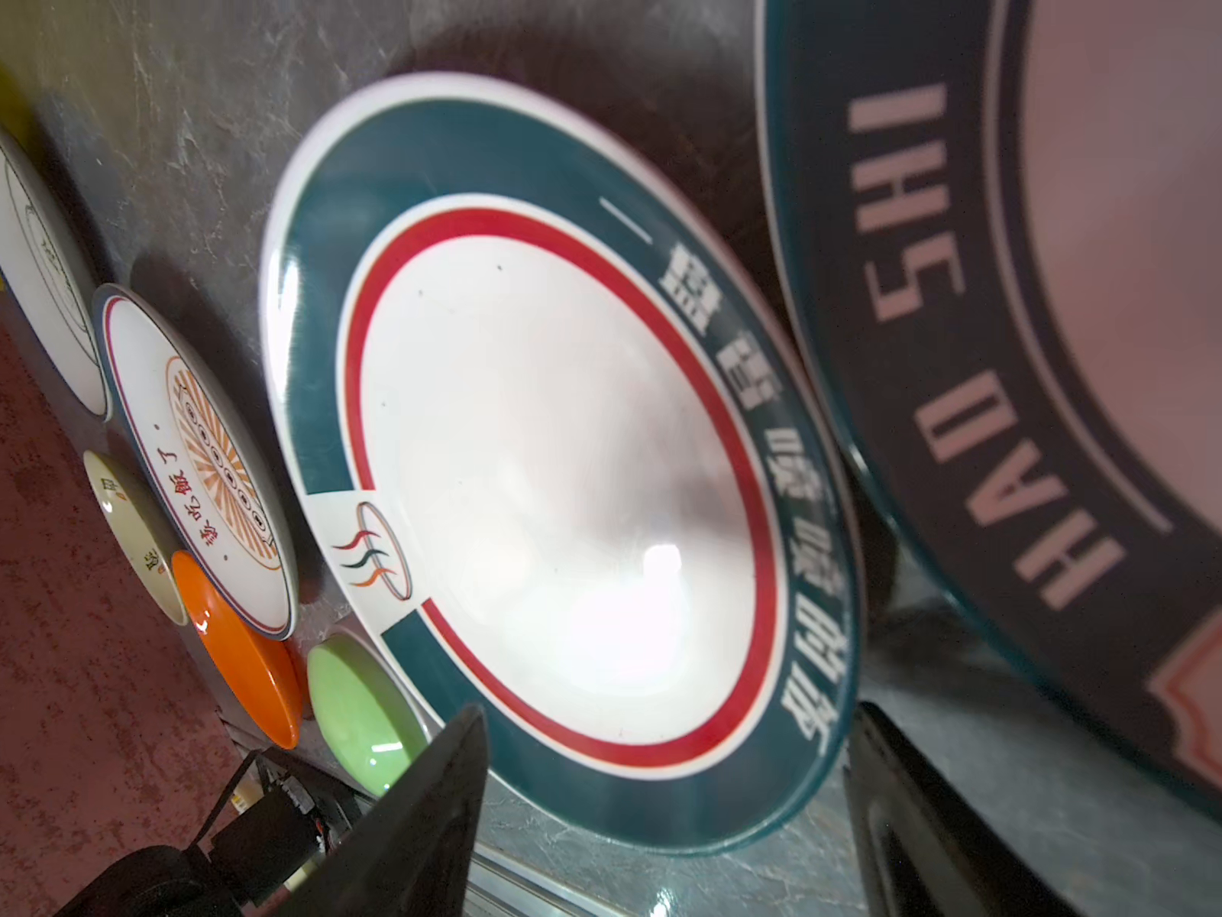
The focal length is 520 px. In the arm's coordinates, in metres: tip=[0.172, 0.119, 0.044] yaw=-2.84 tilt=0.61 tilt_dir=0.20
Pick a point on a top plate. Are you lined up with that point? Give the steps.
Top plate: pixel (564, 466)
Spot straight below the gripper: (715, 656)
Gap right in the picture: about -0.040 m
Gap up in the picture: about 0.032 m
Picture right, in the arm's axes = (cos(yaw), sin(yaw)) = (cos(-2.84), sin(-2.84)) = (-0.955, -0.297)
Picture up, in the arm's axes = (-sin(yaw), cos(yaw)) = (0.297, -0.955)
Move = gap right * picture right + gap up * picture up = -0.040 * (-0.955, -0.297) + 0.032 * (0.297, -0.955) = (0.048, -0.019) m
Target = tip + move = (0.172, 0.119) + (0.048, -0.019) = (0.220, 0.100) m
Length of the move = sqrt(0.048^2 + (-0.019)^2) = 0.052 m
Lined up (within 0.02 m)? 0.052 >= 0.02, so no
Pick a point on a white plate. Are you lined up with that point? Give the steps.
White plate: pixel (203, 463)
Spot straight below the gripper: (715, 656)
Gap right in the picture: about -0.325 m
Gap up in the picture: about -0.040 m (measured parallel to the ground, though from here the point appears above the landing spot)
Picture right, in the arm's axes = (cos(yaw), sin(yaw)) = (cos(-2.84), sin(-2.84)) = (-0.955, -0.297)
Picture up, in the arm's axes = (-sin(yaw), cos(yaw)) = (0.297, -0.955)
Move = gap right * picture right + gap up * picture up = -0.325 * (-0.955, -0.297) + (-0.040) * (0.297, -0.955) = (0.298, 0.135) m
Target = tip + move = (0.172, 0.119) + (0.298, 0.135) = (0.470, 0.254) m
Length of the move = sqrt(0.298^2 + 0.135^2) = 0.327 m
Lined up (within 0.02 m)? 0.327 >= 0.02, so no
